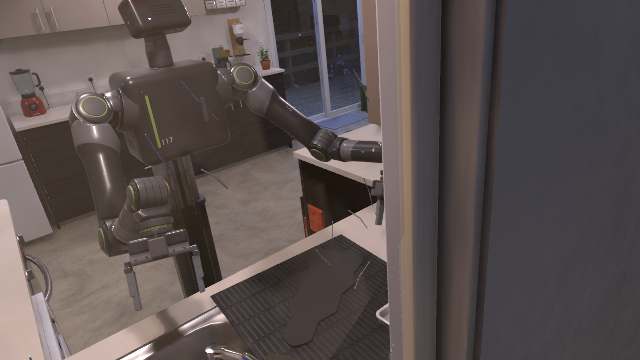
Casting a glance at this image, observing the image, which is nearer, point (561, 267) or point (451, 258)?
point (451, 258)

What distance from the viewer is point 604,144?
59.1cm

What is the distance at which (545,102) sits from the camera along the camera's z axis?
44.1 centimetres

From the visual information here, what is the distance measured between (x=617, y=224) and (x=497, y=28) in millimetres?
574

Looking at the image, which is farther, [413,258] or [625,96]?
[625,96]

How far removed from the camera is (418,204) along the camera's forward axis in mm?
432

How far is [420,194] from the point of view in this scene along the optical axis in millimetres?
430

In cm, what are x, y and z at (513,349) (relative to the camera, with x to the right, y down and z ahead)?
(26.7, 23.4, 57.7)

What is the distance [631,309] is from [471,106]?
96.9 centimetres

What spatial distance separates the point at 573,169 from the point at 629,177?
263mm

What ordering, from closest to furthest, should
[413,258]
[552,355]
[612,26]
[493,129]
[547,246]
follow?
1. [493,129]
2. [413,258]
3. [612,26]
4. [547,246]
5. [552,355]

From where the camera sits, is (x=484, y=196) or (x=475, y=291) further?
(x=475, y=291)

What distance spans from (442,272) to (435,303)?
4.4 cm

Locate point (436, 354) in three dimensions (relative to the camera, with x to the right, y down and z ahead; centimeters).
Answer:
(15.4, 23.1, 55.3)

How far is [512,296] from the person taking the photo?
525mm

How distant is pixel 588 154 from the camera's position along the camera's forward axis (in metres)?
0.561

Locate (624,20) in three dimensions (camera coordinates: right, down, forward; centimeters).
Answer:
(37.7, -19.8, 51.8)

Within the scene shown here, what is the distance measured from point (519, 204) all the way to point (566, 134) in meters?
0.112

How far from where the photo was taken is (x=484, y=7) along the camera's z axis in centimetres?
35.1

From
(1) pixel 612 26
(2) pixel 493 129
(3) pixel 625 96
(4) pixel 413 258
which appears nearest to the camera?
(2) pixel 493 129

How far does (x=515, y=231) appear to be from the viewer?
1.573 feet

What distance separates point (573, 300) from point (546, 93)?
0.431m

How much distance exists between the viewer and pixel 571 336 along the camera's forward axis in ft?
2.449
